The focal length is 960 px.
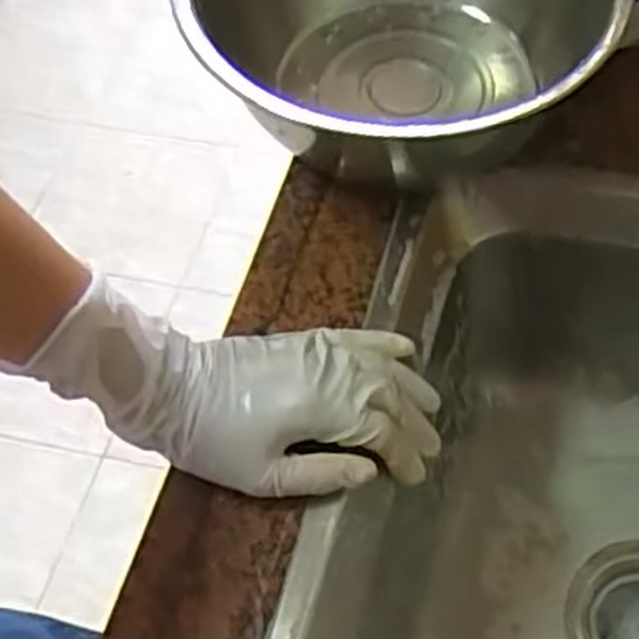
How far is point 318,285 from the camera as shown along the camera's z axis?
0.56m

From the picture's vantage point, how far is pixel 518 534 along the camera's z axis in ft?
2.22

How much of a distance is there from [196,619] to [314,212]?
24.7cm

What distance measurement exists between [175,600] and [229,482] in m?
0.06

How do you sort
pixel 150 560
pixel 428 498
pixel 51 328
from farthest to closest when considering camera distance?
pixel 428 498 > pixel 150 560 > pixel 51 328

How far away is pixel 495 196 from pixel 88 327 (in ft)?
0.92

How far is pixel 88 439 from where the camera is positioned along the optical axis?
1.46 metres

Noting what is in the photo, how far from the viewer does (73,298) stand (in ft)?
1.44

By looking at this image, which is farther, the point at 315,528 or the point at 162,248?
the point at 162,248

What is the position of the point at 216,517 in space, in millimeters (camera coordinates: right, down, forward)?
(-50, 99, 495)

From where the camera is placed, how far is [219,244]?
1664 mm

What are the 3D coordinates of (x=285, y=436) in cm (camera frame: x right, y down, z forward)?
(-1.6, 5.8, 48.1)

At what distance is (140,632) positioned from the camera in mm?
472

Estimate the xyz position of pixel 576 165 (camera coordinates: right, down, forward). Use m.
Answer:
(0.162, -0.097, 0.590)

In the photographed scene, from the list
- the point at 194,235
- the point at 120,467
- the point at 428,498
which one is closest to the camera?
the point at 428,498

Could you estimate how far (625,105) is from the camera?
59.4 centimetres

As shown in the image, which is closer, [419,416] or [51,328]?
[51,328]

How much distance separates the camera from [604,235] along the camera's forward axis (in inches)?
23.10

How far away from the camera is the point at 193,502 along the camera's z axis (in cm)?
49.7

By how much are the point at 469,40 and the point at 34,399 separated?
1042 millimetres

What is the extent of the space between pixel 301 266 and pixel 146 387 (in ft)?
0.46

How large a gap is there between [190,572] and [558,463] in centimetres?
33.2

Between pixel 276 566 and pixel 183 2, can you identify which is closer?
pixel 276 566
